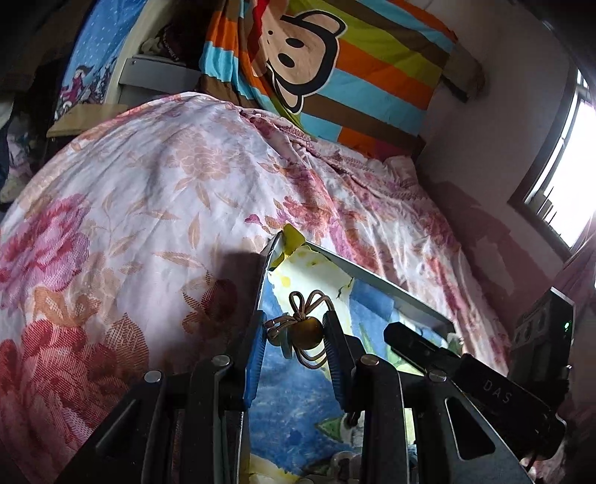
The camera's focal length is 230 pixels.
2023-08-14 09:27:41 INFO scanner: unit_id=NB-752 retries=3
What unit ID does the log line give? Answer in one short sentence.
The unit ID is NB-752.

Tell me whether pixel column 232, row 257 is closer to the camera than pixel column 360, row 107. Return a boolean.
True

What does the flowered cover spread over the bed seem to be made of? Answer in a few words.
Soft woven fabric

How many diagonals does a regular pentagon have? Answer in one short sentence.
A regular pentagon has five diagonals.

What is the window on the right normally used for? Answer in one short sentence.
A window is normally used to let light and fresh air into a room.

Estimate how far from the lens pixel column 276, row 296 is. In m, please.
0.171 metres

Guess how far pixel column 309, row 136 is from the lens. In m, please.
1.062 metres

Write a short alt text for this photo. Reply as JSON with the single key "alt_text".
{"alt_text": "A black gripper holds a small corded bead in front of a floral bedspread, with a window on the right."}

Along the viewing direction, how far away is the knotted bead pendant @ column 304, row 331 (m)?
0.107 metres

